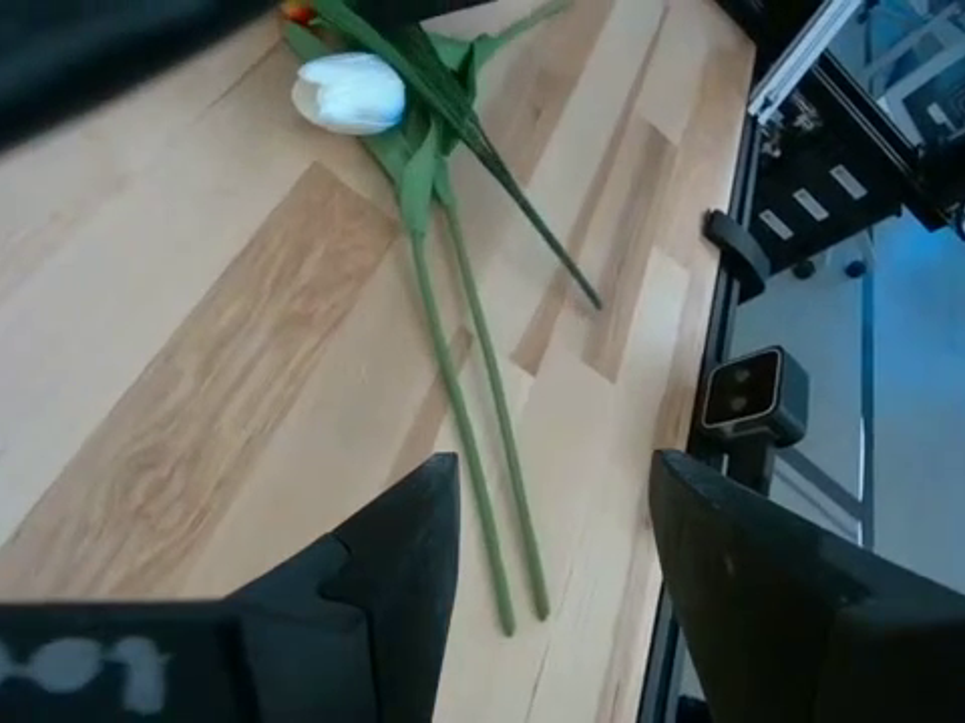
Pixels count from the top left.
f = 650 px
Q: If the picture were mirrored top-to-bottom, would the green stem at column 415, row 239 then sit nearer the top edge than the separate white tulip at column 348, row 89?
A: Yes
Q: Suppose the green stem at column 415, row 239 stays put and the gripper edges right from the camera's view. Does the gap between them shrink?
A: No
